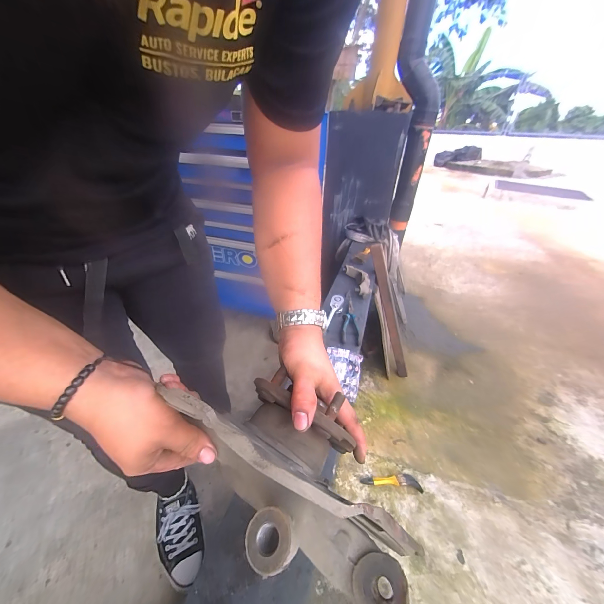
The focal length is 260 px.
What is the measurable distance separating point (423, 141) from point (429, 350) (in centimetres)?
102.4

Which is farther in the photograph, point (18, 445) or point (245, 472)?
point (18, 445)

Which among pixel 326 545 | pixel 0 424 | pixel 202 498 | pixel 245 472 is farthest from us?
pixel 0 424

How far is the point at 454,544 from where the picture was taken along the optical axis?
715mm

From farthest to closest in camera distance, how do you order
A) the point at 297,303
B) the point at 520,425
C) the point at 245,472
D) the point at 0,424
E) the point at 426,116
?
the point at 426,116 > the point at 520,425 > the point at 0,424 > the point at 297,303 > the point at 245,472

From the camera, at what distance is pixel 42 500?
0.741 metres

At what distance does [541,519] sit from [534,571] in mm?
159

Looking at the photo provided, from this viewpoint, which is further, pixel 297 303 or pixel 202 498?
pixel 202 498

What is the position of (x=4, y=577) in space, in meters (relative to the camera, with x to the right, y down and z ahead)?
(-0.715, 0.663, 0.621)

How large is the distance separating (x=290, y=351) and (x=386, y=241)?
111.8 centimetres

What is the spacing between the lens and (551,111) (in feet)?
0.941

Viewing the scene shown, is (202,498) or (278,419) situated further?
(202,498)

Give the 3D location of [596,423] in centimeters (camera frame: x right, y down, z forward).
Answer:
(127.7, 52.5, 111.9)

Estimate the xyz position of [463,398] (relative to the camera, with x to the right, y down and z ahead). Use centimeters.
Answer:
(69.8, 41.9, 111.7)

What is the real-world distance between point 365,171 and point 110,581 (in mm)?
1628

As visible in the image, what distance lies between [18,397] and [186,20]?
29.8cm

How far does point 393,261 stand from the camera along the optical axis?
122.8cm

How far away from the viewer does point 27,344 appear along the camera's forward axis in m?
0.203

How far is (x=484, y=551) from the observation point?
2.337 ft

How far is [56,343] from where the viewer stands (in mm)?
219

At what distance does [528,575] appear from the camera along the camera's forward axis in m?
0.684

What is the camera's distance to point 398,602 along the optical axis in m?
0.186

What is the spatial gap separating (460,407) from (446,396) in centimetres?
6.1
